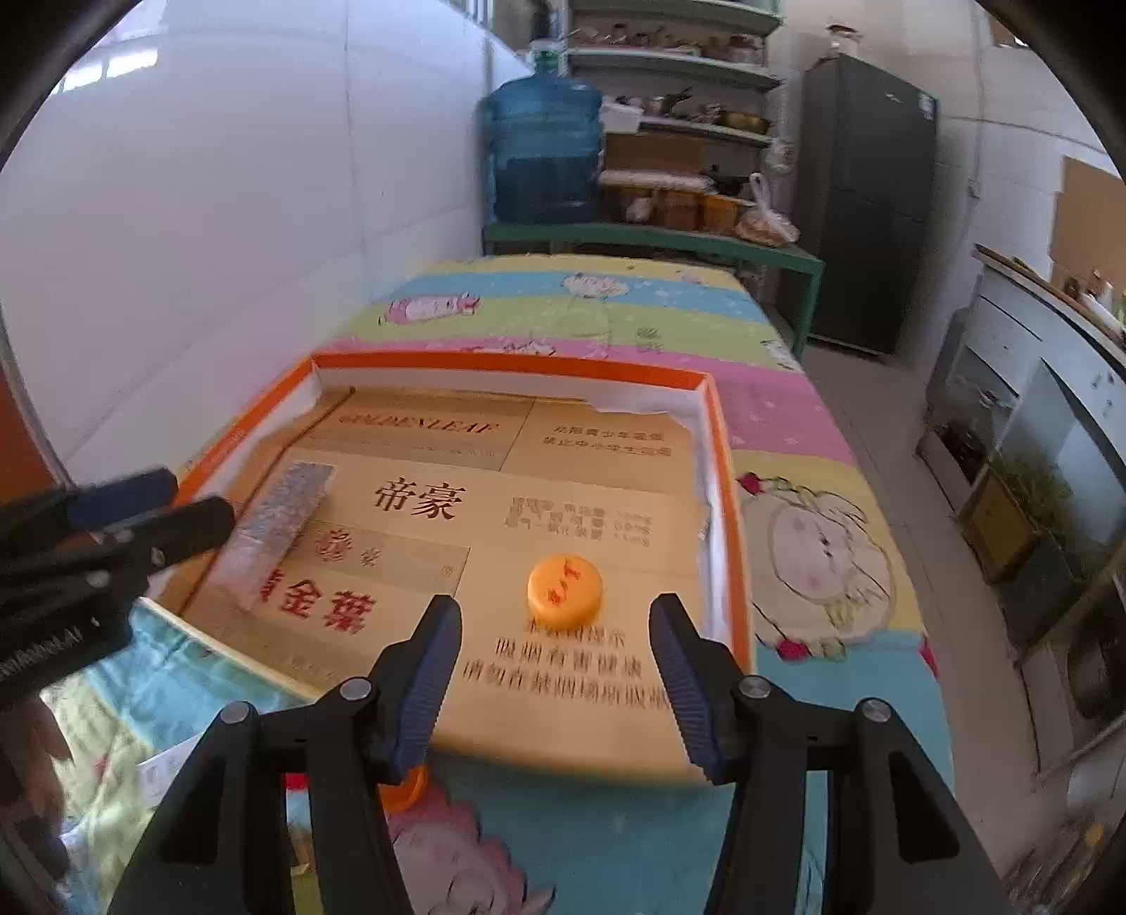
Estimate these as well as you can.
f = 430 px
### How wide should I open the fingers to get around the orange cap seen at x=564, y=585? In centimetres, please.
The orange cap seen at x=564, y=585 is approximately 2.9 centimetres in width.

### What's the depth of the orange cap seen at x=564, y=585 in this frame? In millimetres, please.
In this image, the depth of the orange cap seen at x=564, y=585 is roughly 166 millimetres.

